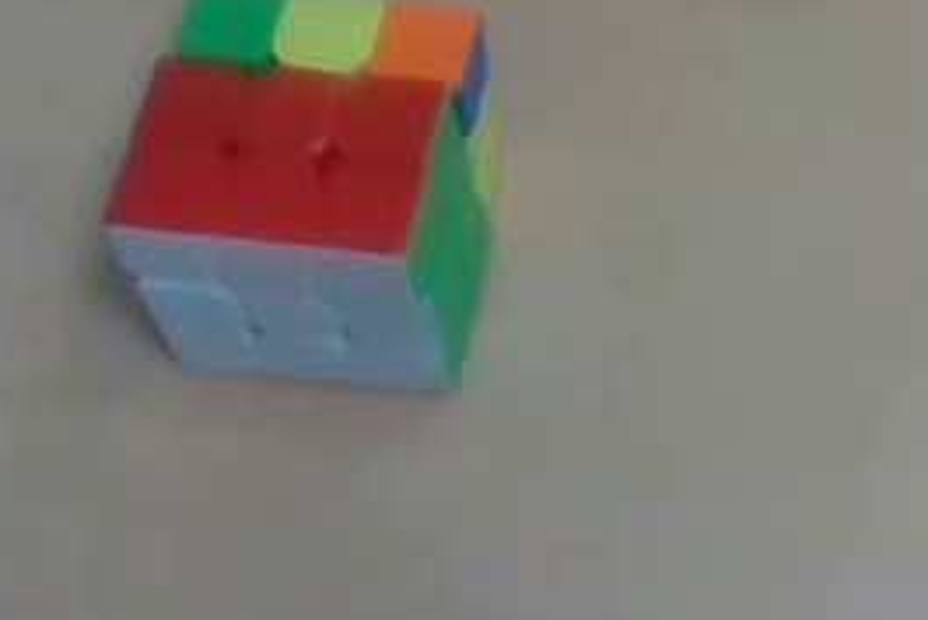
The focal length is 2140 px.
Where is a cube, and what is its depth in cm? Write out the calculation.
Position in the image: (299, 183)
Endpoints: (123, 161), (491, 205)
Apparent size = √((491 - 123)² + (205 - 161)²) = 371 px
Actual size ≈ 7.0 cm
Depth = focal length × actual size / apparent size = 2140 × 7.0 / 371 = 40.4 cm
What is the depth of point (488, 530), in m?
0.392
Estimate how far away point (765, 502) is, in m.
0.394
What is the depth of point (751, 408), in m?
0.405
